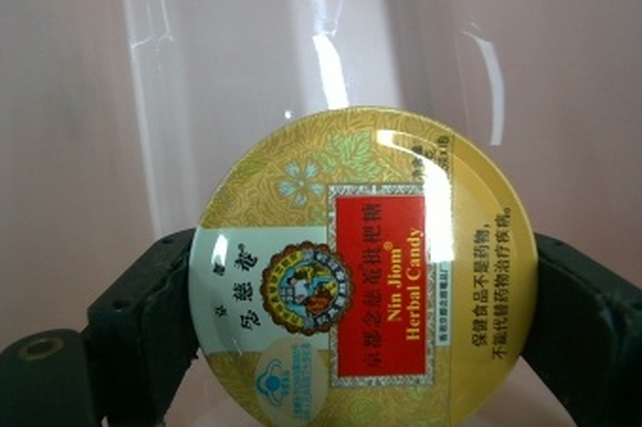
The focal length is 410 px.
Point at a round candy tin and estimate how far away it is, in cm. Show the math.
Location: (361, 274)
Edge pixels: (189, 279), (535, 279)
Size in pixels = 535 - 189 = 346 px
Actual size ~ 6.9 cm
Depth = focal length * actual size / size in pixels = 410 * 6.9 / 346 = 8.2 cm
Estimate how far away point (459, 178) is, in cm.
8.0
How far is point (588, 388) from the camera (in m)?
0.070
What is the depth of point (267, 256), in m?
0.080
